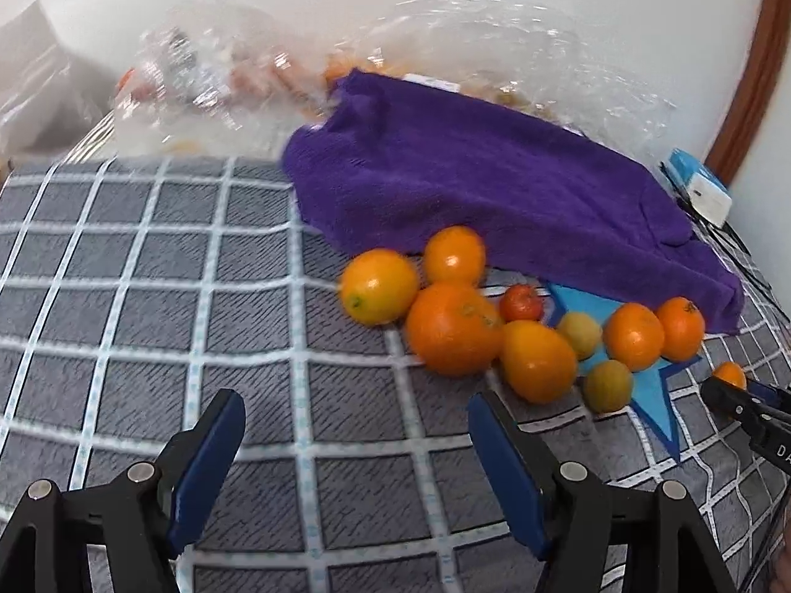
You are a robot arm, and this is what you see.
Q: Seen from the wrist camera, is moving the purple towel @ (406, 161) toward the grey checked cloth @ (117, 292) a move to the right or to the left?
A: Left
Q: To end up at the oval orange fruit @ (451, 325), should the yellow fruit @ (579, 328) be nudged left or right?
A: Left
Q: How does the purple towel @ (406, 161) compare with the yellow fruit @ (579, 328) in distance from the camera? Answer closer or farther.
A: Farther
